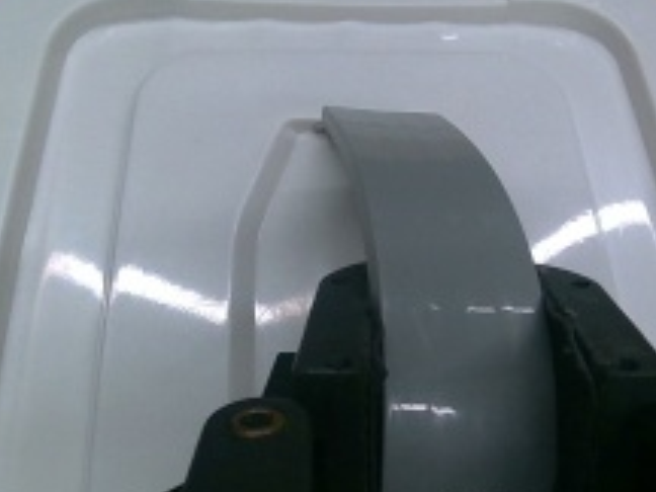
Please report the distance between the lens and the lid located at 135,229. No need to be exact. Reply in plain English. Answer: That's 15cm.
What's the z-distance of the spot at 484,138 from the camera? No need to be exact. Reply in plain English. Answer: I'd estimate 15cm.
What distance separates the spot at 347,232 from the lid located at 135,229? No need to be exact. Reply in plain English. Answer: That's roughly 5cm.
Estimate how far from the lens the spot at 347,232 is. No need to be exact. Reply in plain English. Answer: About 14cm.
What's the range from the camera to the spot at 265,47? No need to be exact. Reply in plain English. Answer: I'd say 17cm.
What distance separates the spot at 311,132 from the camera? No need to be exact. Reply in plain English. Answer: It's roughly 16cm from the lens.
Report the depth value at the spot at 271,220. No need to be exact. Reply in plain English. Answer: Approximately 15cm.
